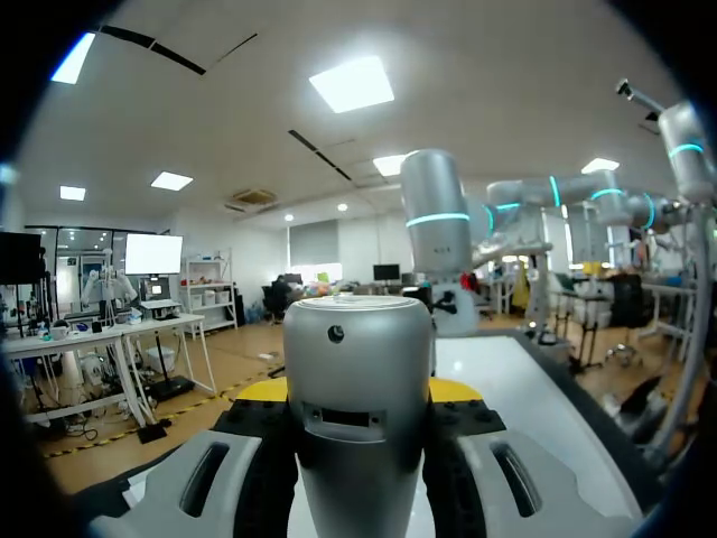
Operator: What depth would a depth sensor at the camera report for point [326, 158], in metres? Answer in a sentence.
Robot: Point [326, 158] is at a depth of 2.99 metres.
Operator: Which one is less deep in the scene, point [217, 340] or the probe at pixel [359, 416]? Answer in a sentence.
Robot: Out of point [217, 340] and the probe at pixel [359, 416], closest to the camera is the probe at pixel [359, 416].
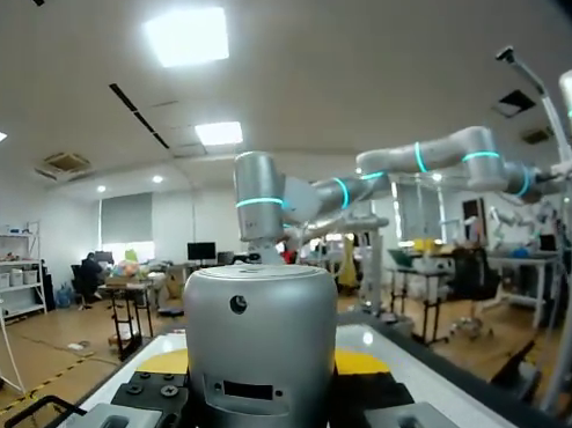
Operator: What depth would a depth sensor at the camera report for point [122, 128], in metres? Answer in a sentence.
Robot: Point [122, 128] is at a depth of 2.53 metres.
Operator: Which one is less deep in the scene, point [147, 244] or point [368, 137]? Answer in a sentence.
Robot: Out of point [147, 244] and point [368, 137], closest to the camera is point [368, 137].
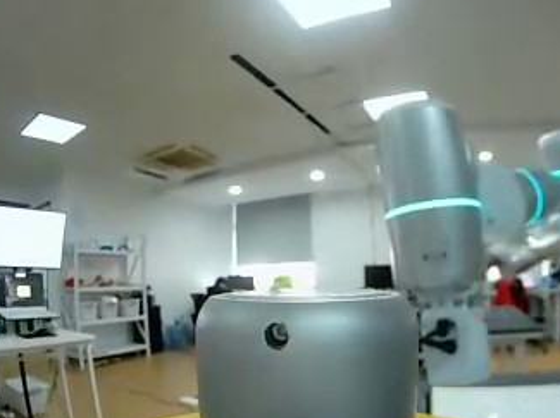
Operator: What depth would a depth sensor at the camera report for point [254, 238], in metres? Answer in a sentence.
Robot: Point [254, 238] is at a depth of 5.86 metres.
Operator: Which one is less deep in the scene, point [466, 270] or the probe at pixel [309, 405]? Answer in a sentence.
Robot: Out of point [466, 270] and the probe at pixel [309, 405], closest to the camera is the probe at pixel [309, 405].
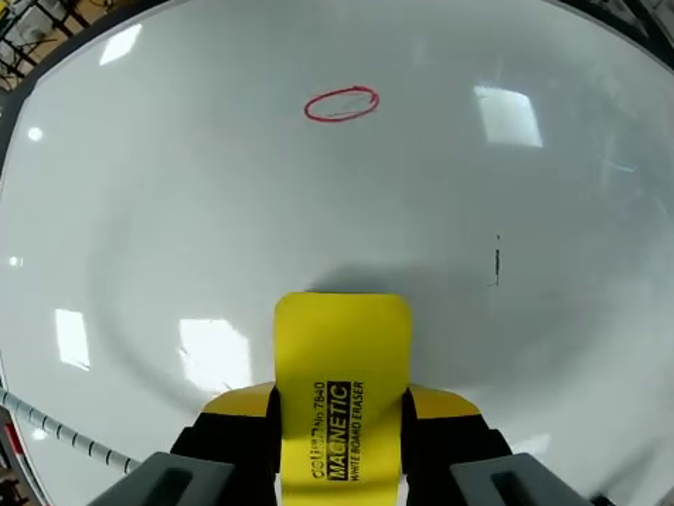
Operator: What depth would a depth sensor at the camera report for the eraser at pixel [340, 364], in metres? Answer in a sentence.
Robot: The eraser at pixel [340, 364] is at a depth of 0.09 metres.
Operator: Which one is less deep in the scene, point [524, 323] or point [118, 68]? Answer in a sentence.
Robot: Out of point [524, 323] and point [118, 68], closest to the camera is point [524, 323].
